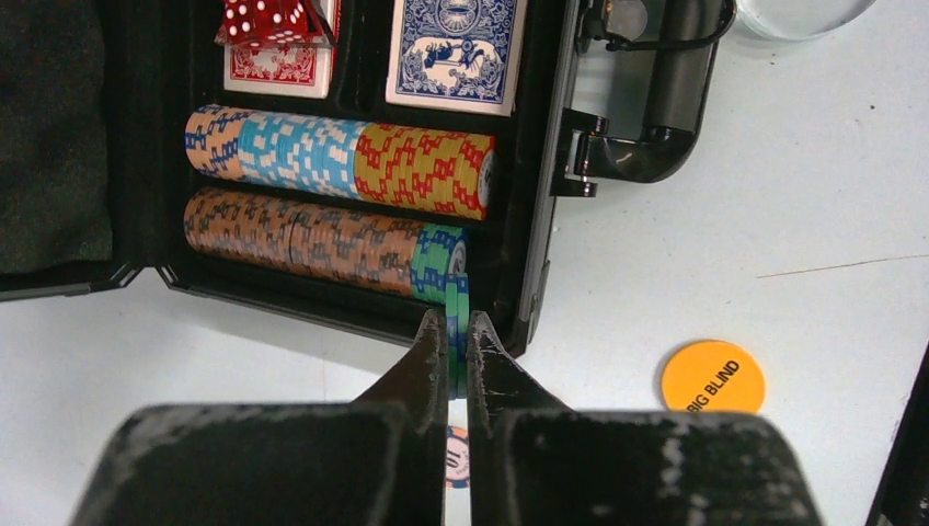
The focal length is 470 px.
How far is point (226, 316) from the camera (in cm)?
32.0
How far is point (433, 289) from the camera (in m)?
0.224
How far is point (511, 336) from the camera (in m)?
0.214
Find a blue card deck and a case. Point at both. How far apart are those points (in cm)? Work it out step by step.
Blue card deck: pixel (456, 38), depth ≈ 21.9 cm
Case: pixel (162, 52), depth ≈ 24.1 cm
Gap across the image ≈ 15.2 cm
Depth gap = 24.1 - 21.9 = 2.2 cm
Straight-line distance = √(gap across the image² + depth gap²) = √(15.2² + 2.2²) = 15.4 cm
